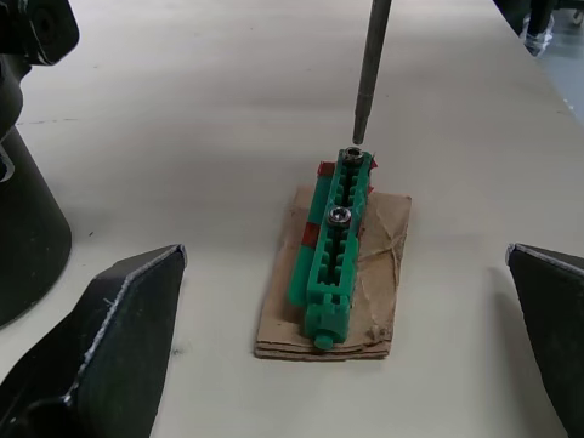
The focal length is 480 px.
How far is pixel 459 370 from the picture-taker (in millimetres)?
90

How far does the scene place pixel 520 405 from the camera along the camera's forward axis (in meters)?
0.085

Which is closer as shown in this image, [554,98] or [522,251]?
[522,251]

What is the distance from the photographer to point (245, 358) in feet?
0.312

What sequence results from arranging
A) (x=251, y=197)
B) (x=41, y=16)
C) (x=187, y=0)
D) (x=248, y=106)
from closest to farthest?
(x=41, y=16) → (x=251, y=197) → (x=248, y=106) → (x=187, y=0)

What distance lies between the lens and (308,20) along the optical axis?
20.6 cm

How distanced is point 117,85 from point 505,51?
14.4cm

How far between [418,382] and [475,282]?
1.12 inches

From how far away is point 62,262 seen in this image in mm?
115

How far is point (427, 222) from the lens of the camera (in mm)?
118

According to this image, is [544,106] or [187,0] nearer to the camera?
[544,106]

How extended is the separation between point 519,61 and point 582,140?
0.163 feet

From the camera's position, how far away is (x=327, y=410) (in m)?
0.086

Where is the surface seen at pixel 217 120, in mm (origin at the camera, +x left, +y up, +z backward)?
(23, 31, -155)

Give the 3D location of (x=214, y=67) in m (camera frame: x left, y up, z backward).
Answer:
(0.029, 0.056, -0.180)

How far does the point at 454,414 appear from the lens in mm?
84

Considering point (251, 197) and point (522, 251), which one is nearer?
point (522, 251)

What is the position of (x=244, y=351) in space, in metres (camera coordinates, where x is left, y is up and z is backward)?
(0.009, -0.026, -0.096)

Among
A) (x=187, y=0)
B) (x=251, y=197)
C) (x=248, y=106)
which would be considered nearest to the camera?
(x=251, y=197)

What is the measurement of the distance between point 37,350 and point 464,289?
8.2 centimetres

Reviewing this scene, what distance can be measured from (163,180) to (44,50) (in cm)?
5.7

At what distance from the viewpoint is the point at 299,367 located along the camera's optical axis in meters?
0.093

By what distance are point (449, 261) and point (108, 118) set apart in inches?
4.56
